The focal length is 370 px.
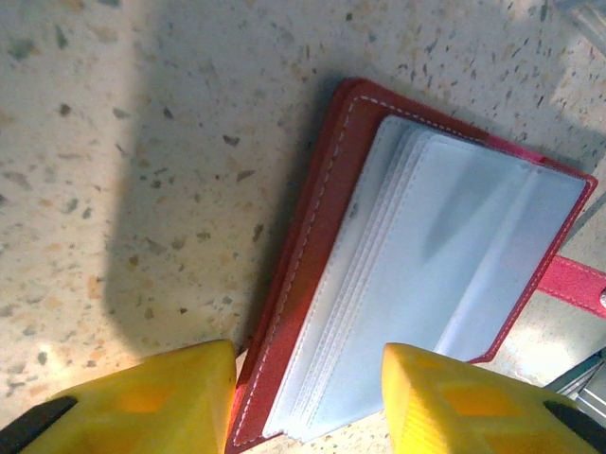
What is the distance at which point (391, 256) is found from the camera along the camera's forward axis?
91mm

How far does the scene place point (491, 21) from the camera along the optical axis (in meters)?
0.09

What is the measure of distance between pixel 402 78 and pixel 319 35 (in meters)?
0.03

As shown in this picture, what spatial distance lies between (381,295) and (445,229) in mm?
26

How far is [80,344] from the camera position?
0.07 m

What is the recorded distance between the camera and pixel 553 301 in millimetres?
249

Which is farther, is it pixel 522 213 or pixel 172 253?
pixel 522 213

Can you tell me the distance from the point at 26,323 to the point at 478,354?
182mm

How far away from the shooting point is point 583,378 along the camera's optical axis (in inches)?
21.73

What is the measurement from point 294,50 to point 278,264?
0.04 meters

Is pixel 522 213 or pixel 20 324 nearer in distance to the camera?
pixel 20 324

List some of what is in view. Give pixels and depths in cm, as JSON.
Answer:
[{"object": "table", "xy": [114, 142], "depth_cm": 5.7}]

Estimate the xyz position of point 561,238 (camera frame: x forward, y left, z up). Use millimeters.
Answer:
(171, -122, -6)

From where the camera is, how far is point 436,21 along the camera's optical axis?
3.15 inches

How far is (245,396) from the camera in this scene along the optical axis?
0.09m

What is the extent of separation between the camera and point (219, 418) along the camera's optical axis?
79 millimetres

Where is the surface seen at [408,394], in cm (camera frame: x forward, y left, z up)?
(7.0, -2.0, -3.2)
